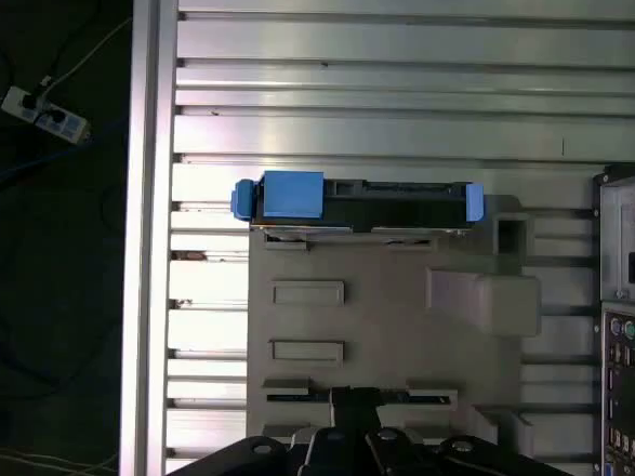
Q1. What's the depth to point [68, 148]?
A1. approx. 46.1 inches

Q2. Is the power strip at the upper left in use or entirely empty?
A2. In use, with plugs inserted.

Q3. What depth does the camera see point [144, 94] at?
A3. approx. 13.9 inches

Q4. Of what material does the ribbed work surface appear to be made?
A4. It appears to be made of bare, silvery metal, most likely aluminium.

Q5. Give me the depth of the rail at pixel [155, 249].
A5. approx. 13.8 inches

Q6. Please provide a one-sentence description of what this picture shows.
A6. The picture shows a wrist-camera view of a black component with blue ends resting at the top of a grey fixture on a ribbed work surface, with a dark gripper at the lower edge and electronic equipment at the right.

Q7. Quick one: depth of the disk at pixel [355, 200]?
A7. approx. 7.6 inches

